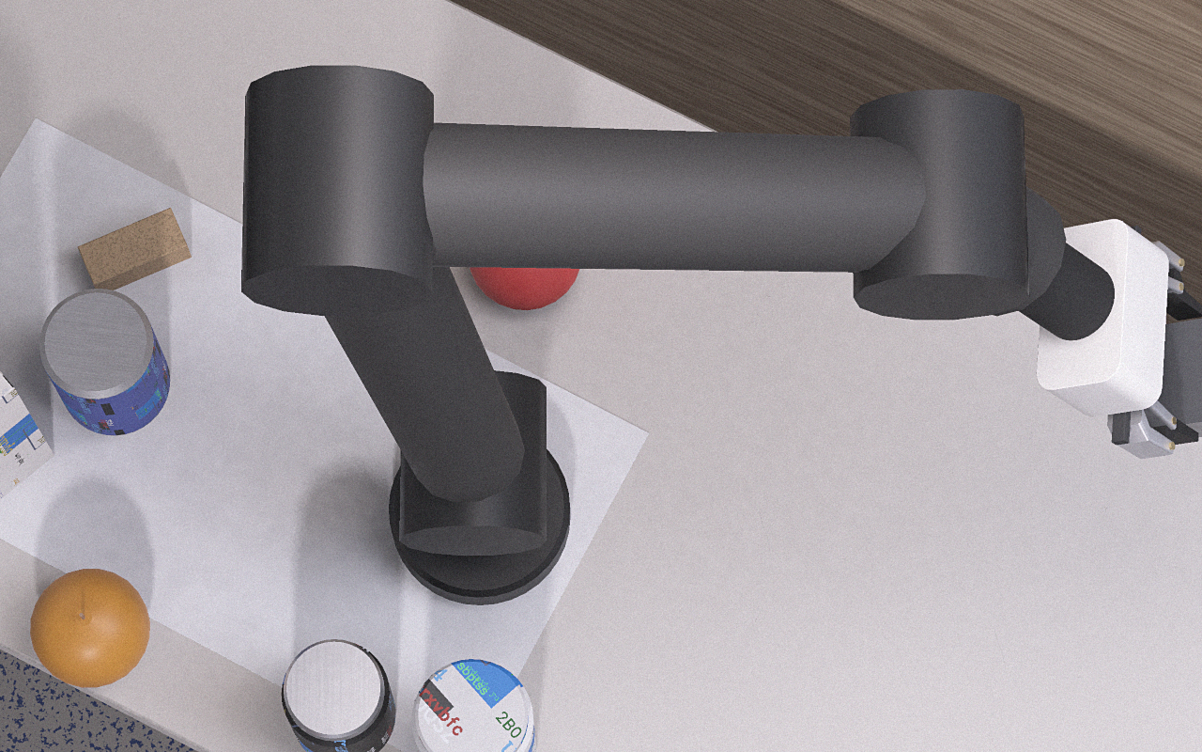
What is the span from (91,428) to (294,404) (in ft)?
0.448

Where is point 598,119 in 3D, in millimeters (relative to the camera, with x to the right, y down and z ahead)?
(-2, -176, 2653)

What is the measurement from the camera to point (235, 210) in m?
2.636

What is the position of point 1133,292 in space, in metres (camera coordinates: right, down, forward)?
(0.293, -0.046, 2.124)

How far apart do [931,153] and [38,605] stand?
0.794 m

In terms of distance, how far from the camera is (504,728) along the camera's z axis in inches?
94.61

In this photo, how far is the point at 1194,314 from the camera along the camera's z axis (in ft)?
7.292

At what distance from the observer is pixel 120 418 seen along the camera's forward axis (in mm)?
2551

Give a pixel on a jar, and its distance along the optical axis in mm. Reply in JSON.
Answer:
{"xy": [338, 698], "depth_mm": 2444}

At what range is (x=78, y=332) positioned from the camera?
2.500m

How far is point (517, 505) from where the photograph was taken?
2.383 m

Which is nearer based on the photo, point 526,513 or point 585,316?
point 526,513

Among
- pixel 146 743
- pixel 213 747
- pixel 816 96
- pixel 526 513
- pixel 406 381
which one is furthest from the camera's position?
pixel 146 743

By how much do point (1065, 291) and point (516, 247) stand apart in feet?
1.160

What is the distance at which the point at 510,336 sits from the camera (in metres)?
2.614

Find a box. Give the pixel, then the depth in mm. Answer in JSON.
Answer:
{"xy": [134, 251], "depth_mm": 2597}

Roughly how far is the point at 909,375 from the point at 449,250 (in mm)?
792

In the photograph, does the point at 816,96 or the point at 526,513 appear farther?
the point at 816,96

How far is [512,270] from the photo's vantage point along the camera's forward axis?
2558 mm
